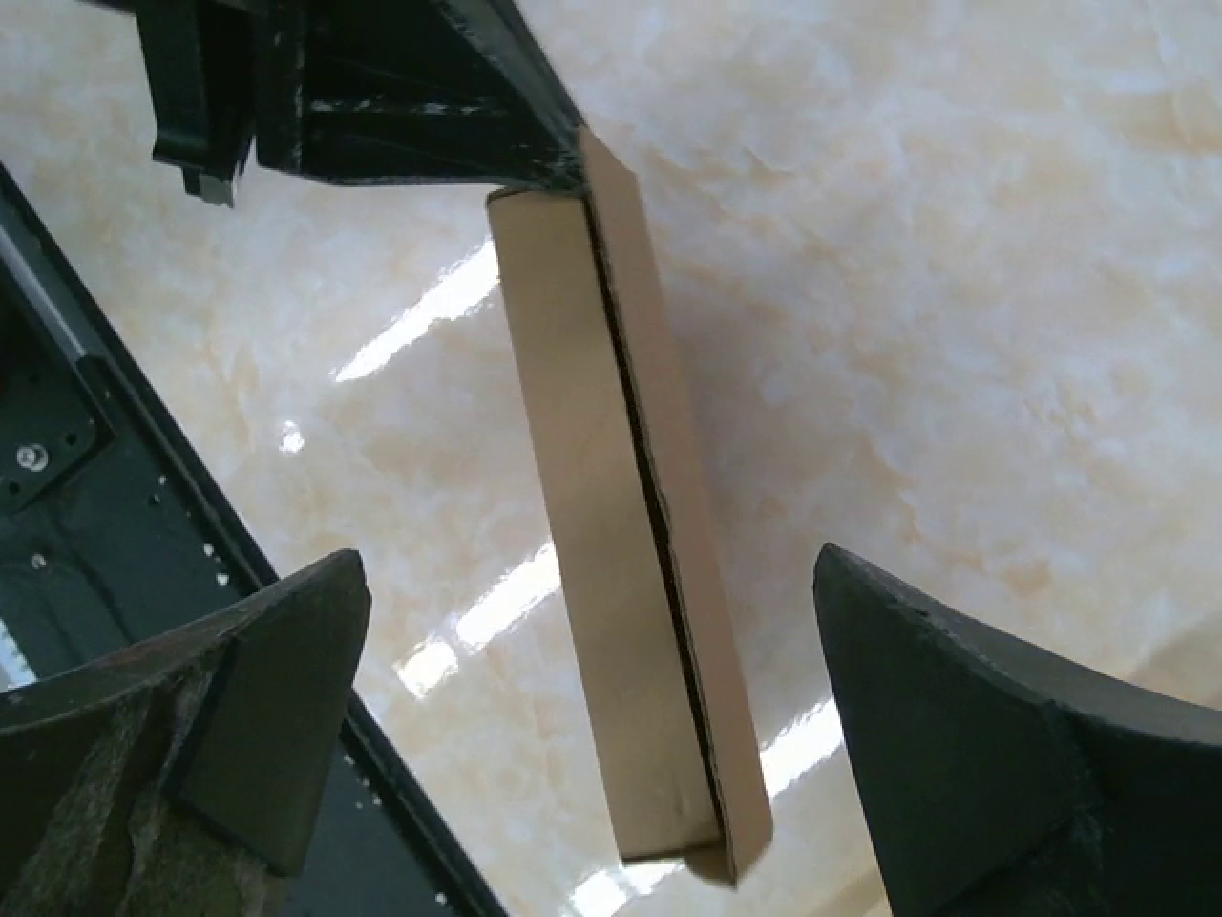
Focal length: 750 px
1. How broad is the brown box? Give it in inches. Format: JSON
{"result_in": 1.8}
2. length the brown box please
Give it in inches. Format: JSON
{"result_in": 7.5}
